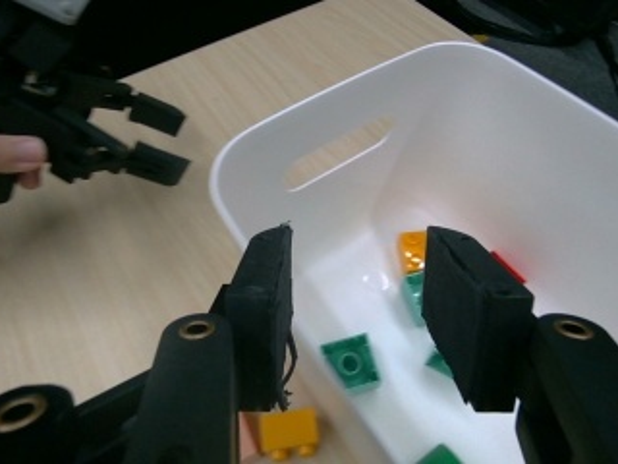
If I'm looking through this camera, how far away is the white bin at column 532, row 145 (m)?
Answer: 0.241 m
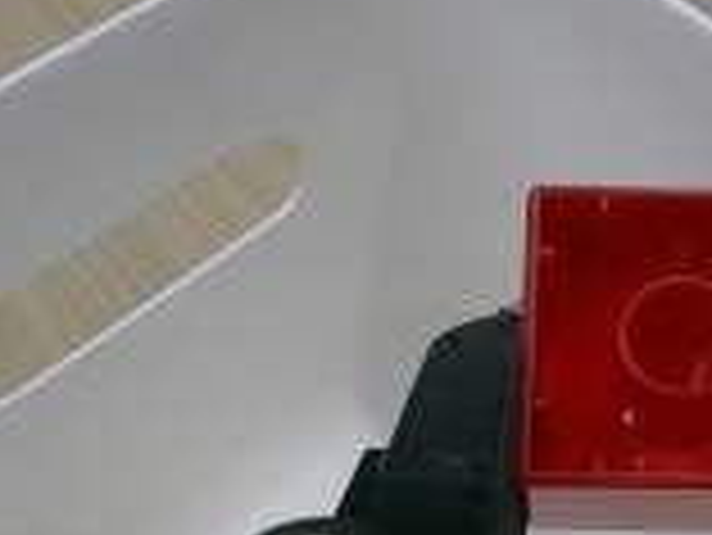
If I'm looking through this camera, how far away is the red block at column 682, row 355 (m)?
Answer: 0.095 m
